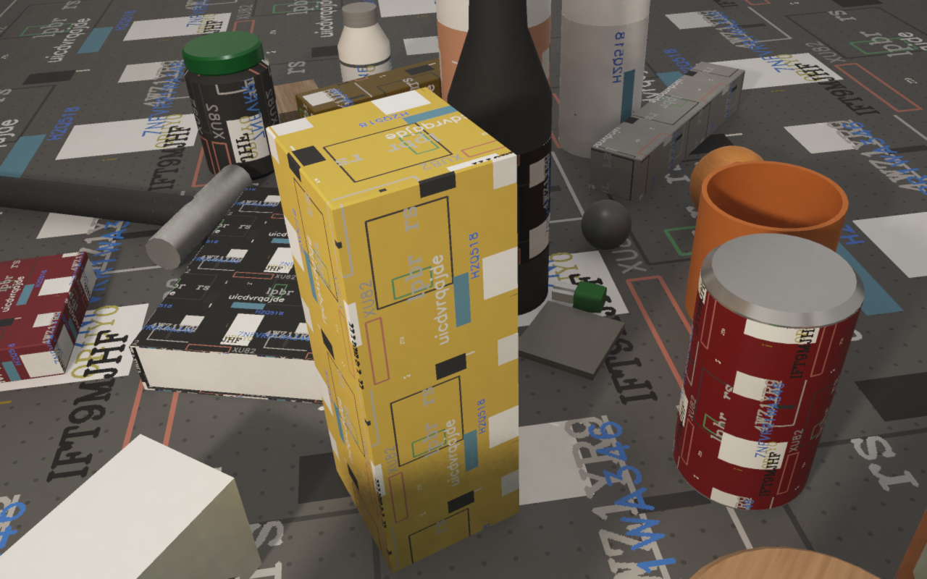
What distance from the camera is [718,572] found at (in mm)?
199

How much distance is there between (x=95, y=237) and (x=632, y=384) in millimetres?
422

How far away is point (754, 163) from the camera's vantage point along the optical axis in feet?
1.637

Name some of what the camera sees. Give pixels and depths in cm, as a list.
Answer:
- hammer (137, 208): 61.8 cm
- tile (570, 339): 49.4 cm

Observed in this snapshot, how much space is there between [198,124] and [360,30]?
0.162 metres

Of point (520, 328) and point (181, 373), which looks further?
point (520, 328)

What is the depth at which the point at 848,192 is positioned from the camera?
627mm

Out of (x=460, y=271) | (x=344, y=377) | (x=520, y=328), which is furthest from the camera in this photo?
(x=520, y=328)

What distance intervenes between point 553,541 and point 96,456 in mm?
250

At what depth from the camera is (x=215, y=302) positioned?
49.3 cm

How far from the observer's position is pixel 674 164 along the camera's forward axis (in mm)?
666

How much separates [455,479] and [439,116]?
6.26 inches

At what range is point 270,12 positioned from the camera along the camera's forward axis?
1044 millimetres

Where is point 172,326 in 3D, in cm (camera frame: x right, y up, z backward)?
(-17.0, -2.1, -47.6)

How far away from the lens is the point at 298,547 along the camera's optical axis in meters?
0.389

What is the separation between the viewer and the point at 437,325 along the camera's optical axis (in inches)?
12.07

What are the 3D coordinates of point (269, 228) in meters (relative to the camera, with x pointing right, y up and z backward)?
(-0.133, 0.042, -0.558)

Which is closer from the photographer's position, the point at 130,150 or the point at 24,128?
the point at 130,150
